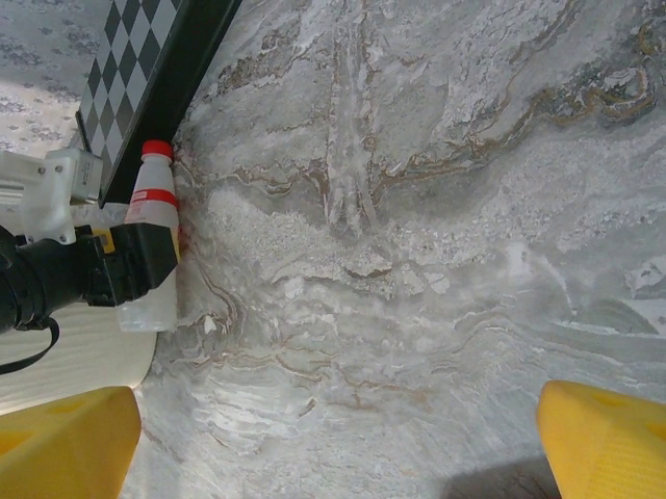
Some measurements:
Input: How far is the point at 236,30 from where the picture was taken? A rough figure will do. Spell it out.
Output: fifteen inches
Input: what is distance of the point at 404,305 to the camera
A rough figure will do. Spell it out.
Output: ten inches
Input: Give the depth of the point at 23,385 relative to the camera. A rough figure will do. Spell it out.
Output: fifteen inches
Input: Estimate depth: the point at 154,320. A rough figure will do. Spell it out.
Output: sixteen inches
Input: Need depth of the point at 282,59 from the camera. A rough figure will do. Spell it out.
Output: thirteen inches
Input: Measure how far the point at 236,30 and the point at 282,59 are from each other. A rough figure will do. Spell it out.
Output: three inches
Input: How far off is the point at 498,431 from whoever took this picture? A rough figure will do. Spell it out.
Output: eight inches
